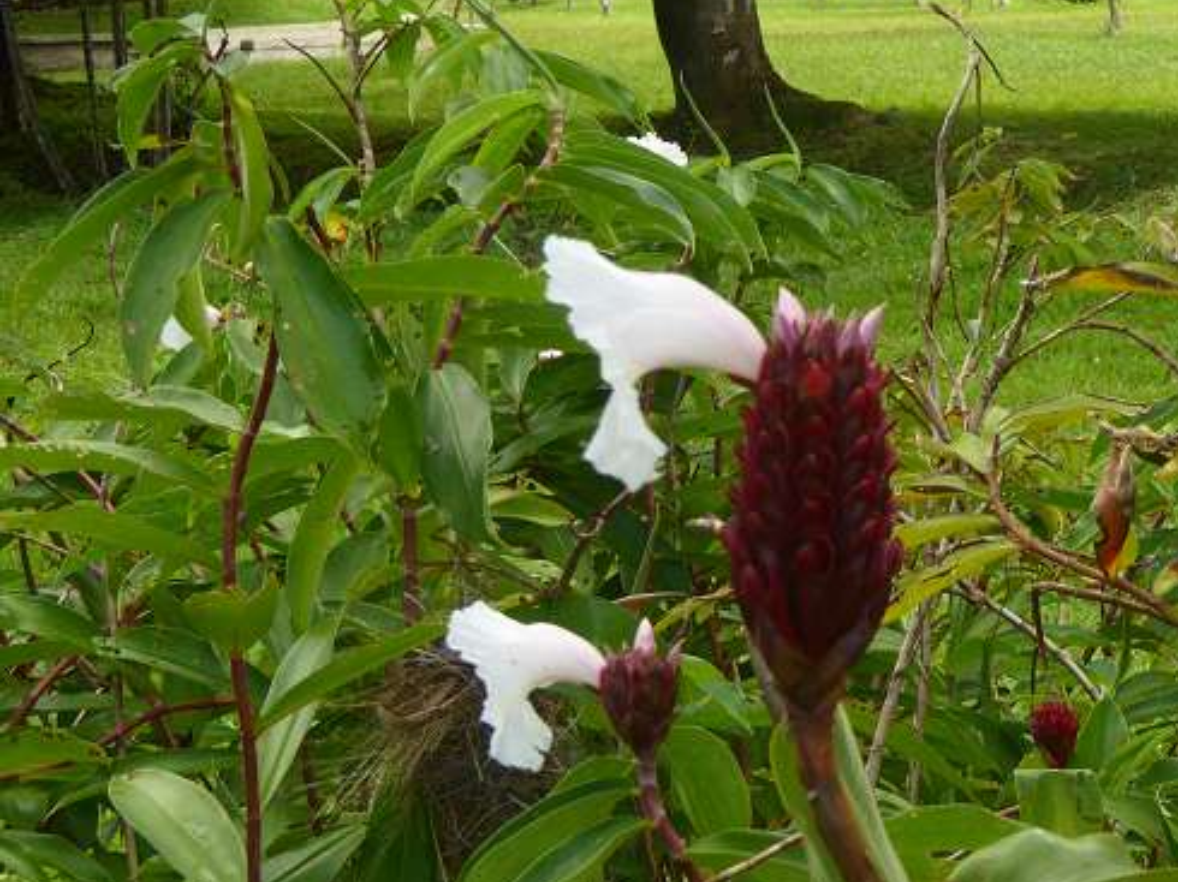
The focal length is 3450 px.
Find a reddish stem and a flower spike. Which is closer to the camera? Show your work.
Reddish stem: pixel (251, 731), depth ≈ 164.4 cm
Flower spike: pixel (816, 505), depth ≈ 115.3 cm
Compare the depths: 115.3 < 164.4
Answer: flower spike
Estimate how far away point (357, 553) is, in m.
1.904
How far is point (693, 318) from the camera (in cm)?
129.0
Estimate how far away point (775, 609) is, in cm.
116.2
